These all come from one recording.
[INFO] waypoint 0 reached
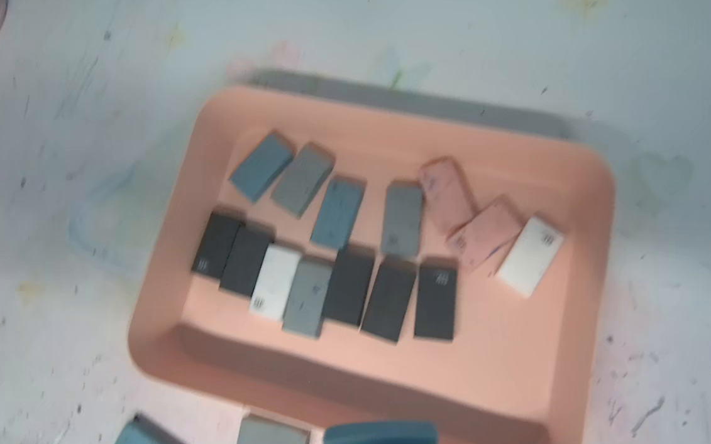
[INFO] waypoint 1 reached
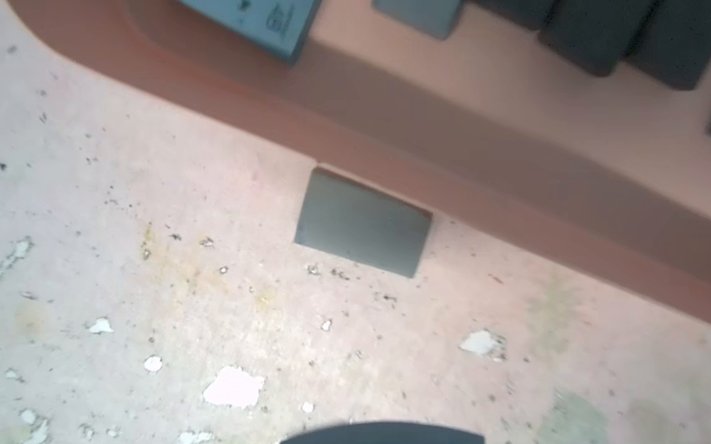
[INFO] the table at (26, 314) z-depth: 164 mm
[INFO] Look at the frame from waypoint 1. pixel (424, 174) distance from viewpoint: 149 mm
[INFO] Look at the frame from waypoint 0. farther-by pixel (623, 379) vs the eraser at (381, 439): 170 mm
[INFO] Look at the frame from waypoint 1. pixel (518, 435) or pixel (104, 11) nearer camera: pixel (104, 11)
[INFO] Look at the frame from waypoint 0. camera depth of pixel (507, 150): 276 mm
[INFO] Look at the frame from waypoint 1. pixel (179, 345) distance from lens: 167 mm
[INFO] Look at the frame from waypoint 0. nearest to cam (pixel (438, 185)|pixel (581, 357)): pixel (581, 357)
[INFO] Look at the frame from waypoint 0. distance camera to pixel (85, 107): 371 mm
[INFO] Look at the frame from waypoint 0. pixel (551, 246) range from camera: 271 mm
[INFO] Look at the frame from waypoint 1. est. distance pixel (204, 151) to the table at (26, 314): 93 mm
